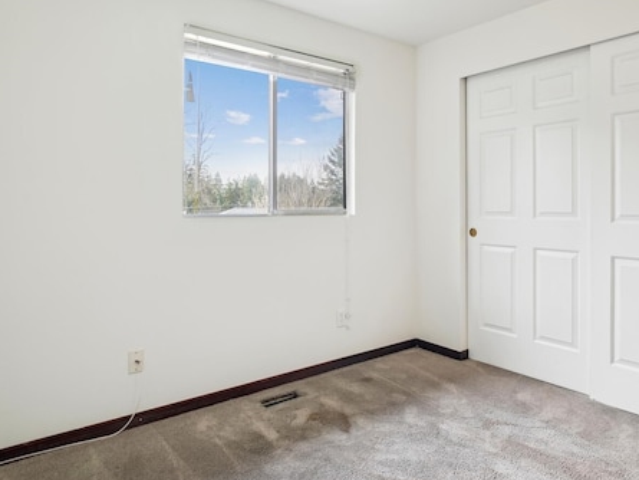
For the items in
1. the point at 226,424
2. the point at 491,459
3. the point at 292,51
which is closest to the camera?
the point at 491,459

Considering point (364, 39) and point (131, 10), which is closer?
point (131, 10)

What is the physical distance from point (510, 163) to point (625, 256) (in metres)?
0.96

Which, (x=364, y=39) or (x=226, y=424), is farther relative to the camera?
(x=364, y=39)

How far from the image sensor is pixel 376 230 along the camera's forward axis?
3411 millimetres

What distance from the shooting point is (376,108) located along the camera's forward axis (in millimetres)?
3357

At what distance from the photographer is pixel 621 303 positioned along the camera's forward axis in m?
2.45

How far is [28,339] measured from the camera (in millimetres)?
2173

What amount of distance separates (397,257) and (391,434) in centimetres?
154

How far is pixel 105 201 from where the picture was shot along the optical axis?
2.33m

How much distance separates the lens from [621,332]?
2.46 m

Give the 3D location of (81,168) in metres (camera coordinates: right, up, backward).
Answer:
(-1.17, 0.36, -2.26)

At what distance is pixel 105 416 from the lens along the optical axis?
2.38 m

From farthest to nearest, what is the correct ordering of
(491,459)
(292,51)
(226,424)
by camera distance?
(292,51) > (226,424) > (491,459)

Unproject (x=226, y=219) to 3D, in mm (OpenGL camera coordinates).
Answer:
(-556, 129, -2715)

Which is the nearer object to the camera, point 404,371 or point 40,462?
point 40,462

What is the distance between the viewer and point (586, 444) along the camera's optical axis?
6.96 feet

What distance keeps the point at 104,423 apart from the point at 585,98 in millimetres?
3251

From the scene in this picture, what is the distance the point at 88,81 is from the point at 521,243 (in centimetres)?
277

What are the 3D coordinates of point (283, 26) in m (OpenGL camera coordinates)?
(-0.23, 1.38, -2.86)

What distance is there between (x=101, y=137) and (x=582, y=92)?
9.03 ft

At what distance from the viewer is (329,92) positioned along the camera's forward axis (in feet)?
10.4

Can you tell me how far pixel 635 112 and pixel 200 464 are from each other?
2844 millimetres
